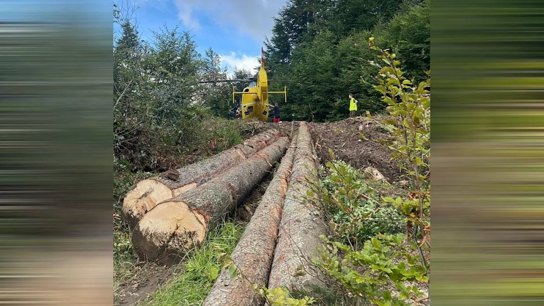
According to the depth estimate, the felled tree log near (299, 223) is 4.96m from the camera.
